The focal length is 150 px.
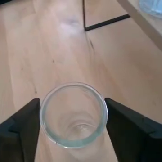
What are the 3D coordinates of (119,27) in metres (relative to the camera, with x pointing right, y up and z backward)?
(0.082, 0.118, -0.333)

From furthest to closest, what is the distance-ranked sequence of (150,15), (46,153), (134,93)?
(134,93) → (46,153) → (150,15)

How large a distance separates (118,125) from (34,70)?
24.2 centimetres

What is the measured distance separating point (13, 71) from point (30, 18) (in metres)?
0.170

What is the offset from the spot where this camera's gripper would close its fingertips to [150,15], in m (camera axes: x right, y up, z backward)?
(0.065, 0.074, -0.024)

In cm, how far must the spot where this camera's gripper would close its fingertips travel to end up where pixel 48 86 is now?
17.0

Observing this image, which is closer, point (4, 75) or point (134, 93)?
point (134, 93)

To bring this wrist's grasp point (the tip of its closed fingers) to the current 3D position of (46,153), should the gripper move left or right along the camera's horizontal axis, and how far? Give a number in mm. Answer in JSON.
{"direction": "left", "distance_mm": 47}

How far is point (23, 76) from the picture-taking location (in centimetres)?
28.5

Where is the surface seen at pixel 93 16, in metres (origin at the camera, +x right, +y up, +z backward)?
(0.028, 0.156, -0.358)

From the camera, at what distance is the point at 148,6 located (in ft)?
0.451

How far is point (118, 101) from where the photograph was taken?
250 millimetres

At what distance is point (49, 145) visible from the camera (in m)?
0.220

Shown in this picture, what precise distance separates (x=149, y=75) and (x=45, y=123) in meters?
0.231

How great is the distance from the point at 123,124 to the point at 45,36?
0.309 m

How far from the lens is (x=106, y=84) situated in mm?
266

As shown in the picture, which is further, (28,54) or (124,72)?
(28,54)

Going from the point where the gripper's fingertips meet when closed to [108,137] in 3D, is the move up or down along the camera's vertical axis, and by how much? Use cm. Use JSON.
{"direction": "down", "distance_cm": 6.7}

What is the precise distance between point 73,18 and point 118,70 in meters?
0.181

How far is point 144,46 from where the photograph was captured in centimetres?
30.1

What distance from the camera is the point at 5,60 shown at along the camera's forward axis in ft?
1.019

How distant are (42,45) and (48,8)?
0.136 meters

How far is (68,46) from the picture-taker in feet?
1.035

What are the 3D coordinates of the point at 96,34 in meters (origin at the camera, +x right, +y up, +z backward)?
(0.032, 0.104, -0.329)

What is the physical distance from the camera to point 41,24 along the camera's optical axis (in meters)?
0.359

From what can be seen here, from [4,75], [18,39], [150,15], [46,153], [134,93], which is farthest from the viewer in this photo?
[18,39]
